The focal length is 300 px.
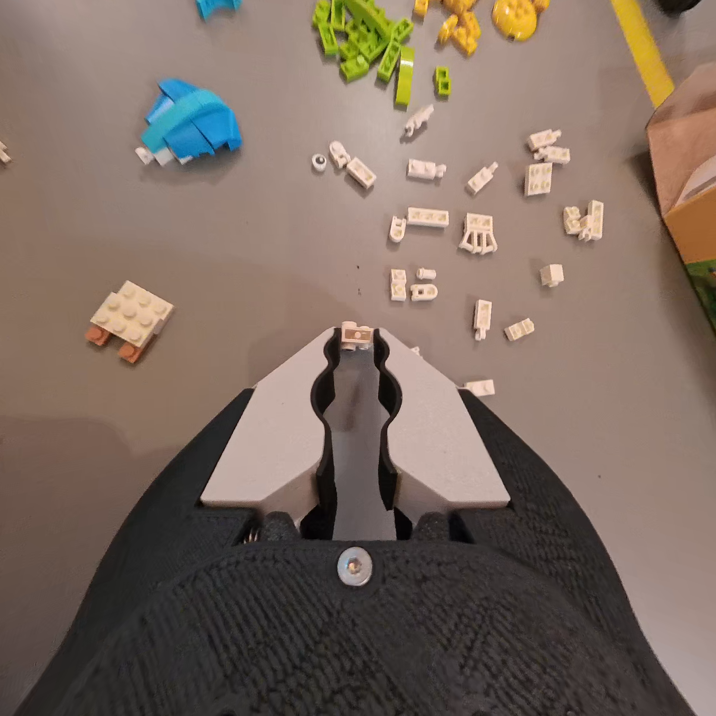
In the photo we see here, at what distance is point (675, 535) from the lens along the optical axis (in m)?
0.175

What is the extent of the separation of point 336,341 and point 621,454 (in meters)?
0.183

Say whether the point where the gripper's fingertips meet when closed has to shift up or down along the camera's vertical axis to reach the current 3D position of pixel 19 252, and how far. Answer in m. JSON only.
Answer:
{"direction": "up", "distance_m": 0.036}

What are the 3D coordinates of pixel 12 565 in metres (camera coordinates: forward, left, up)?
(0.125, 0.143, -0.086)

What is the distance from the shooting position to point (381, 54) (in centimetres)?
18.4

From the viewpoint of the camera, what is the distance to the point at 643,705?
3.8 centimetres

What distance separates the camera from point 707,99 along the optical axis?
197mm

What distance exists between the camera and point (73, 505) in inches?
5.15

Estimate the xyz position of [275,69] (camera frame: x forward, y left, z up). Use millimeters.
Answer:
(172, 47, 165)

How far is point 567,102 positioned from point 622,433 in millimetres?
219

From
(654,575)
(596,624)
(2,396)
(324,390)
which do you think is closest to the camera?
(596,624)

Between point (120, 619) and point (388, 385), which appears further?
point (388, 385)

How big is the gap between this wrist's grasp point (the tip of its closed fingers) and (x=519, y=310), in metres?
0.100

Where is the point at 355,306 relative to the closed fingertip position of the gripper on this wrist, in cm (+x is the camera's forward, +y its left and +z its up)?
(0.9, 0.1, 1.4)

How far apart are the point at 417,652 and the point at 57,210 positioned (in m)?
0.216

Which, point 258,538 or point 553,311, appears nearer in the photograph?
point 258,538

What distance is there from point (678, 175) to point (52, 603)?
1.365 ft

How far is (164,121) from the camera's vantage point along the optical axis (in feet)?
0.469

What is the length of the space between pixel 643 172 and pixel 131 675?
32.6 cm

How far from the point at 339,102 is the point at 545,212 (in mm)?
142

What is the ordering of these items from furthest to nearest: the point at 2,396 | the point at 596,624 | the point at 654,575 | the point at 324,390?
the point at 654,575 > the point at 2,396 > the point at 324,390 > the point at 596,624

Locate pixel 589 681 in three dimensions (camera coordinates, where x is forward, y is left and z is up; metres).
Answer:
(0.039, -0.030, -0.042)

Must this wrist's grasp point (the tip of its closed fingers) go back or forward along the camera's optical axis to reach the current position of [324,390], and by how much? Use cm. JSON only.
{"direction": "back", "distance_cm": 5.0}

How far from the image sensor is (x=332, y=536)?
0.479 ft

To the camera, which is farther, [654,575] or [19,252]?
[654,575]

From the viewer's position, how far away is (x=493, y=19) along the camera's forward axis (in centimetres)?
20.0

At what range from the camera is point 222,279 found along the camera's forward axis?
0.153m
